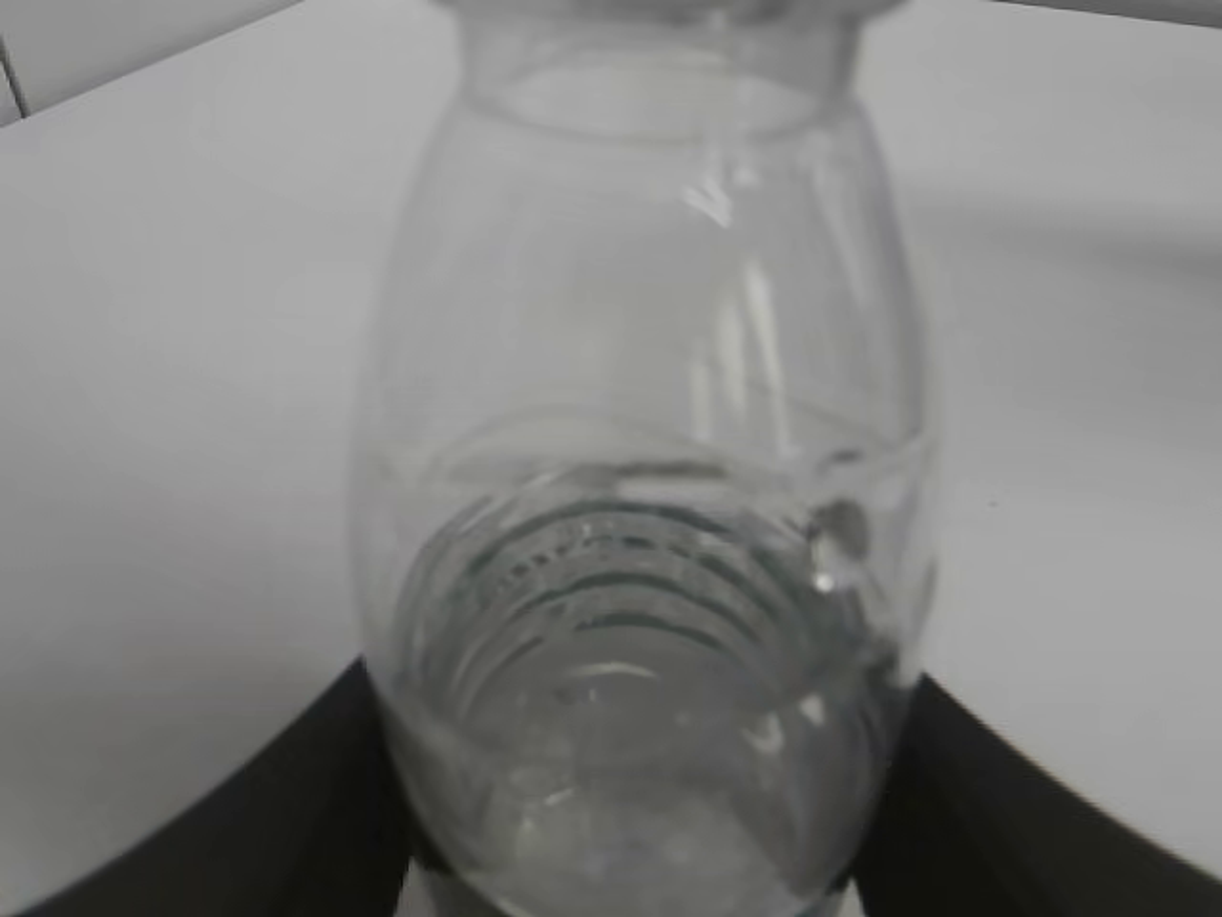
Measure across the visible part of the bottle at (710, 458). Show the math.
Physical span: about 15.8 cm
Edge pixels: (354, 458), (934, 458)
Span in the image = 934 - 354 = 580 px
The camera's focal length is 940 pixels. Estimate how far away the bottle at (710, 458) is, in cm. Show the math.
Depth = focal length * physical span / span in the image = 940 * 15.8 / 580 = 25.6 cm
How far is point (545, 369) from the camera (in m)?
0.288
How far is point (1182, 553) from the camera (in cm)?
22.6
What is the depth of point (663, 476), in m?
0.251
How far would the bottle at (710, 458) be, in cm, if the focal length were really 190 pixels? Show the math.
Depth = focal length * physical span / span in the image = 190 * 15.8 / 580 = 5.2 cm
